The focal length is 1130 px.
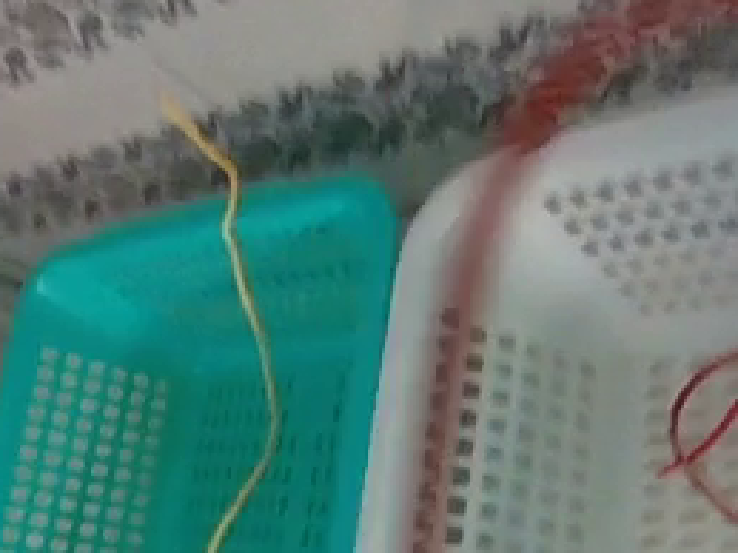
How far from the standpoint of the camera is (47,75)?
0.518 m

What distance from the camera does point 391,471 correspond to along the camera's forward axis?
1.266 ft

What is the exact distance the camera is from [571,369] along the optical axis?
0.439 m

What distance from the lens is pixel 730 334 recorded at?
0.424 m

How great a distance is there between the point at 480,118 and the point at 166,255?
0.531 feet

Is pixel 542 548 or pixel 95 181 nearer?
pixel 542 548

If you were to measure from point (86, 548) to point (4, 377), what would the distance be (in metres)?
0.099

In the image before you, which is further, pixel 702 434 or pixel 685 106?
pixel 702 434

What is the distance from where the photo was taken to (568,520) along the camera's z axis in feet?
1.391

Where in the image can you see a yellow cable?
(240, 500)

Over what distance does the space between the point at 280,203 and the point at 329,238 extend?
0.025 m

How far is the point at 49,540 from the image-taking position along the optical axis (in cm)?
56.7

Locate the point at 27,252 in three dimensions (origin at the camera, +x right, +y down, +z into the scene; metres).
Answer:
(-0.245, -0.017, 0.787)

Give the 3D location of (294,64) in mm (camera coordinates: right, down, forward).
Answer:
(-32, -91, 476)

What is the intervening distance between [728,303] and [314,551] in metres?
0.225

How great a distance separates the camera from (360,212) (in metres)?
0.442

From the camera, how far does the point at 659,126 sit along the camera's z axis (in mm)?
358

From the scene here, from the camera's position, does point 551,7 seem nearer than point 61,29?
Yes
